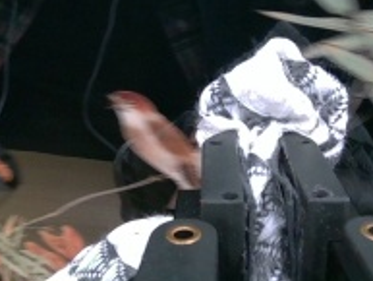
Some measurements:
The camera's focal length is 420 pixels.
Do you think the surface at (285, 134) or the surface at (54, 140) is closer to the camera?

surface at (285, 134)

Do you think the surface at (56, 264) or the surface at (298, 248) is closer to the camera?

surface at (298, 248)

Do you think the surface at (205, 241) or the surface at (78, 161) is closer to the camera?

surface at (205, 241)

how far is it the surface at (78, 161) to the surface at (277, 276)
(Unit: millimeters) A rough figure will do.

90

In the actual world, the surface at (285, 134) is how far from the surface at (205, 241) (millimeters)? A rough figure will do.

39

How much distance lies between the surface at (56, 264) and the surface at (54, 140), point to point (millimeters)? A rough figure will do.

70

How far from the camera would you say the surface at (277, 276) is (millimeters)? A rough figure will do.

85

